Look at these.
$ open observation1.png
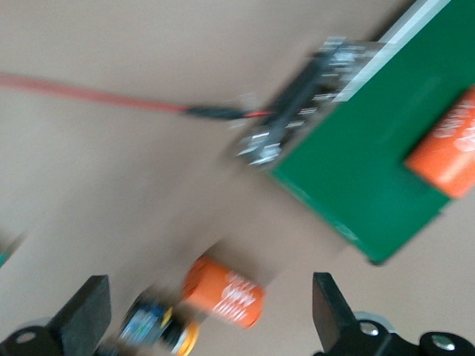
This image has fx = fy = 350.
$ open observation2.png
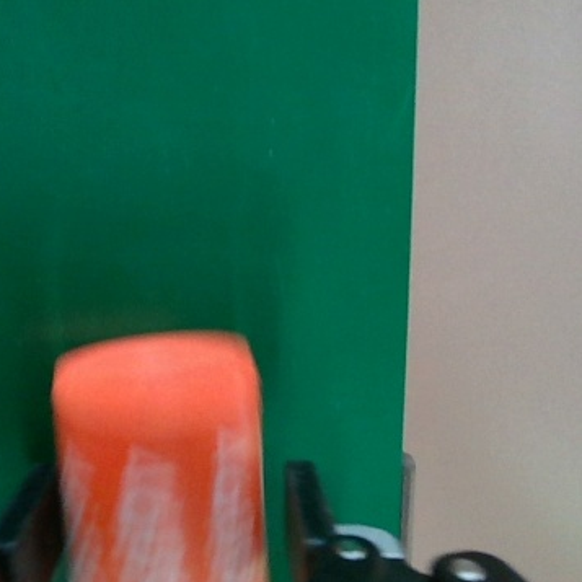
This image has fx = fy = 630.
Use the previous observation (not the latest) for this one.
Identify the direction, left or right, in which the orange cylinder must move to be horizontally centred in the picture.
left
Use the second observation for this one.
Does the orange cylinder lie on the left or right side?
left
